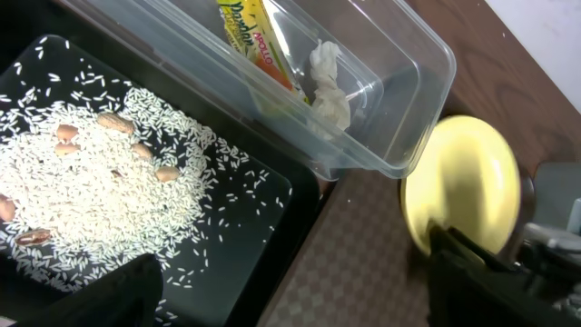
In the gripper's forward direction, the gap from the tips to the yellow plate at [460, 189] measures 0.262 m.
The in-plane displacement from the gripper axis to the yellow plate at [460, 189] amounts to 0.221 m right and 0.127 m down.
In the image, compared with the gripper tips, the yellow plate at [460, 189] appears higher.
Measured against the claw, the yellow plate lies right.
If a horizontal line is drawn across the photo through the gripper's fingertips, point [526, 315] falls below it.
